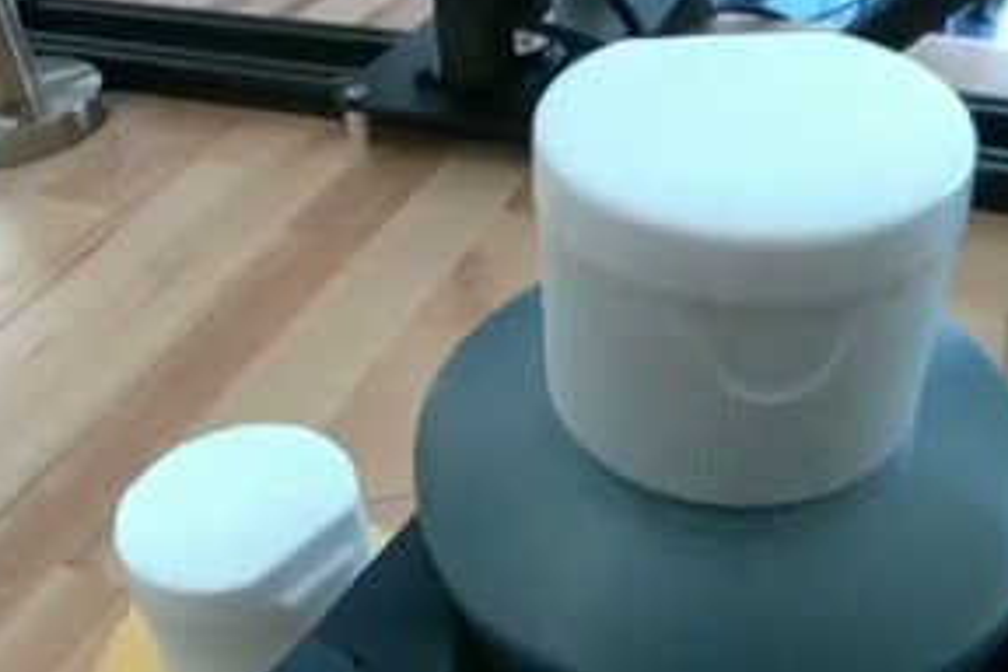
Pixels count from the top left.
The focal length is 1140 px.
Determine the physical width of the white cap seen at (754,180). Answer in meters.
Probably around 0.024 meters.

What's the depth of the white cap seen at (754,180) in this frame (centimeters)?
The depth is 6.5 centimeters.

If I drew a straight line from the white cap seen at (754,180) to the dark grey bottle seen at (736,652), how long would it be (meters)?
They're about 0.029 meters apart.

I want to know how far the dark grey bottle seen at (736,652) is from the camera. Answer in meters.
That's 0.071 meters.

